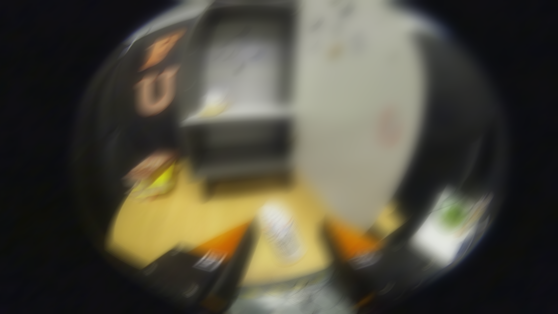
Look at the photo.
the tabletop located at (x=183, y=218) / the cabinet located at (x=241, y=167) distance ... 28.9 centimetres
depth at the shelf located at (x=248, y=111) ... 45.1 centimetres
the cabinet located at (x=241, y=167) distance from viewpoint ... 50.2 centimetres
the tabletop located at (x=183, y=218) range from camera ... 37.9 centimetres
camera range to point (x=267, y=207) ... 41.2 centimetres
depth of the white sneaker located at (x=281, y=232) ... 32.4 centimetres
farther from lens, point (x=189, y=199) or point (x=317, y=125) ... point (x=189, y=199)
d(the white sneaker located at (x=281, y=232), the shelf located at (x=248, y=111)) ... 40.5 centimetres
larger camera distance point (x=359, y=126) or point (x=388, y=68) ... point (x=359, y=126)
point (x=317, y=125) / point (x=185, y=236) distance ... 50.6 centimetres
